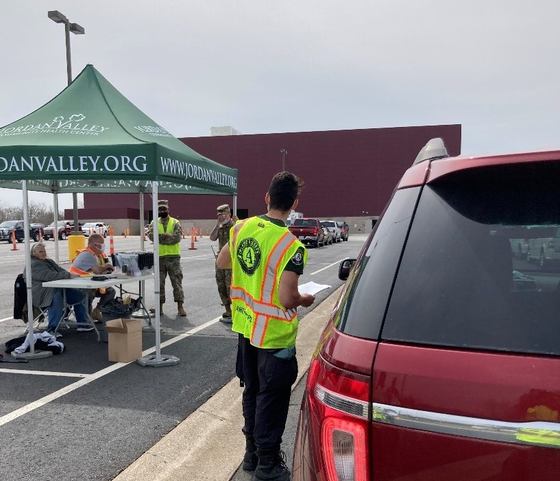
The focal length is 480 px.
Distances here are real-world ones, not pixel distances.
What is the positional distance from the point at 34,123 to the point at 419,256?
6357 mm

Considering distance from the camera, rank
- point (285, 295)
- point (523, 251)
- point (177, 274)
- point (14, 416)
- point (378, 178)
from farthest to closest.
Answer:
point (378, 178) → point (177, 274) → point (14, 416) → point (285, 295) → point (523, 251)

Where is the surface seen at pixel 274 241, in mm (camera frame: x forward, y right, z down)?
(2852, -33, 8)

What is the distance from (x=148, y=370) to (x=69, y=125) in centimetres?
328

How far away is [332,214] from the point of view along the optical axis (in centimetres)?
5414

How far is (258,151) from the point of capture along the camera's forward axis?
55.3 metres

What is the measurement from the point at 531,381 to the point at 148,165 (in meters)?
4.86

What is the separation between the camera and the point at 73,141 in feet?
18.7

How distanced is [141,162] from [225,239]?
2.82m

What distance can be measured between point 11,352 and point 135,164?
279 cm

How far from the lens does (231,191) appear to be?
7845 mm

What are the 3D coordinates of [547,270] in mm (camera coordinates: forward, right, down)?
(1511, 840, 95)

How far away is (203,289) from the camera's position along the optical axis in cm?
1153

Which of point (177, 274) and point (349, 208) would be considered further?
point (349, 208)

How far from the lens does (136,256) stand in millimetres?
7218

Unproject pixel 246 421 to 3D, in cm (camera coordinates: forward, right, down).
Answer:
(320, -22, 120)

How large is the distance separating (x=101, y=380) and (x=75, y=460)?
1.73m

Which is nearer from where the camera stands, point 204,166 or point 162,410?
point 162,410

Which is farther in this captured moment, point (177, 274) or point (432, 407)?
point (177, 274)

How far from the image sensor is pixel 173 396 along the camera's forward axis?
4.57 m

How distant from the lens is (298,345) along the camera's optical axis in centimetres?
636

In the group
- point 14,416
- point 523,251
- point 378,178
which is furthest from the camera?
point 378,178

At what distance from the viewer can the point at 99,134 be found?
5.91 m
